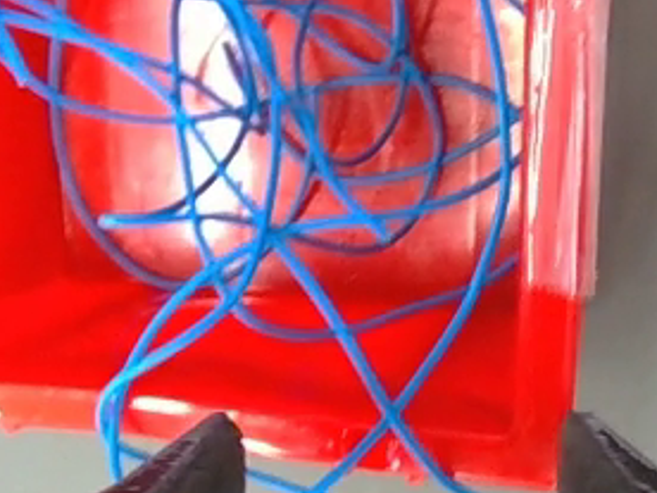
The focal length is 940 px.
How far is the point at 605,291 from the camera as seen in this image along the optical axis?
0.216m

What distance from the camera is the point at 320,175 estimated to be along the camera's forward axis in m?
0.236

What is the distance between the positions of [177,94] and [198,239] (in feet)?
0.124

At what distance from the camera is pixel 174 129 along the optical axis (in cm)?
25.2

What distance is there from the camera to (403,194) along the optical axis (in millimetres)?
229

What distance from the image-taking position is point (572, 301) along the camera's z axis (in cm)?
14.2

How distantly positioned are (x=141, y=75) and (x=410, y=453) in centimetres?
13.4

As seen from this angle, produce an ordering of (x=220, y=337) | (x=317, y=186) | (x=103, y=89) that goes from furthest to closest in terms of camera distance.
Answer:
(x=103, y=89), (x=317, y=186), (x=220, y=337)

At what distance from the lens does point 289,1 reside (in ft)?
0.756

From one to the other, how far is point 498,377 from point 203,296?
99 mm

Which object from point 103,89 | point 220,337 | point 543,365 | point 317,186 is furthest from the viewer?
point 103,89

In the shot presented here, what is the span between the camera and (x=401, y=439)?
0.156m

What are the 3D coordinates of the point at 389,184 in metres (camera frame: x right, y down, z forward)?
(0.015, -0.015, 0.230)

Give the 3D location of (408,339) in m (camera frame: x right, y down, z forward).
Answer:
(0.018, 0.020, 0.202)

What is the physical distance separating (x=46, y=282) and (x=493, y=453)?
15.3 centimetres

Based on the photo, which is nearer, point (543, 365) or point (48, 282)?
point (543, 365)

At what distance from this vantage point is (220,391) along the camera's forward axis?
17.5cm

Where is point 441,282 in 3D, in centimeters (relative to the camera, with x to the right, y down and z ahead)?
(2.8, 0.9, 22.9)

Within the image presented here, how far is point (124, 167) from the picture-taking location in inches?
10.27

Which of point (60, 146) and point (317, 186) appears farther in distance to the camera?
point (60, 146)

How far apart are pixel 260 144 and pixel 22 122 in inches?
2.61

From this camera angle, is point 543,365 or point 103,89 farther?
point 103,89

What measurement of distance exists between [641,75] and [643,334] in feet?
0.197
